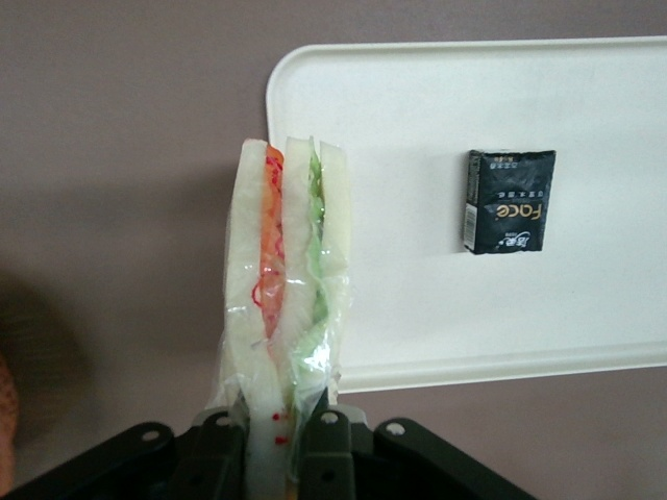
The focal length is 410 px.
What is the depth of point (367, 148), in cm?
29.4
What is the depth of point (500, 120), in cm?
29.5
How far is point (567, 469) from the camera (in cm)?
41.1
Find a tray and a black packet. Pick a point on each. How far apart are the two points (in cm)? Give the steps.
Tray: at (417, 323), depth ≈ 34.3 cm
Black packet: at (508, 200), depth ≈ 28.6 cm
Difference across the image ≈ 11.1 cm
Depth difference = 34.3 - 28.6 = 5.7 cm
Straight-line distance = √(difference across the image² + depth difference²) = √(11.1² + 5.7²) = 12.5 cm
